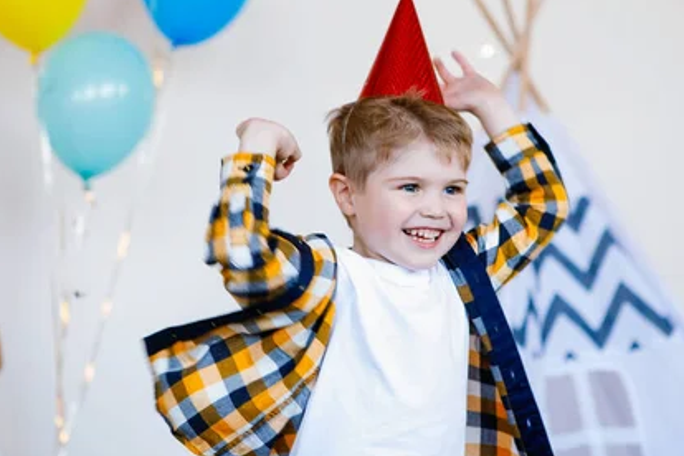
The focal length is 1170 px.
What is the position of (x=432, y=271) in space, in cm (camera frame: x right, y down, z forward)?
(12, 6, 159)

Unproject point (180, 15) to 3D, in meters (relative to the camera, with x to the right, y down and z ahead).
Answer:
(-0.35, -0.46, 2.52)

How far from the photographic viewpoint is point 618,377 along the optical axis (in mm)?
2568

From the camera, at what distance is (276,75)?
3070 millimetres

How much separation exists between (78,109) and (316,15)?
889mm

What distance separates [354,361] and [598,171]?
6.26ft

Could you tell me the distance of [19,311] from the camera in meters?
2.97

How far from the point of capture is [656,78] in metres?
3.28

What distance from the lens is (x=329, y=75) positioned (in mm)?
3096

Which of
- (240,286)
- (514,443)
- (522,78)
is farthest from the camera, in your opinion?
(522,78)

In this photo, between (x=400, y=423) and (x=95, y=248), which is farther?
(x=95, y=248)

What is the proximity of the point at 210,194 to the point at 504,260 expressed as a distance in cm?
149

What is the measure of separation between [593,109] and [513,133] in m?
1.58

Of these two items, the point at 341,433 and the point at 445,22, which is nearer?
the point at 341,433

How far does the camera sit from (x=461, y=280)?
63.2 inches

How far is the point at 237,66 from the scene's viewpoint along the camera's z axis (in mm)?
3056

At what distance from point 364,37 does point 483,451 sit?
1.67m

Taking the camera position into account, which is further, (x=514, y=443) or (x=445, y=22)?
(x=445, y=22)

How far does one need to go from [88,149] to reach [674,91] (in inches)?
66.9

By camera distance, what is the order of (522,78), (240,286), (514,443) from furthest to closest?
(522,78) → (514,443) → (240,286)

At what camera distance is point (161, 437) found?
304cm

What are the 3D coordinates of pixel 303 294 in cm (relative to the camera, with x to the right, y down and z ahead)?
(-5, 8, 143)

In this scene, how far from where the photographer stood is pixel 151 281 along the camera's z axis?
3.03 meters
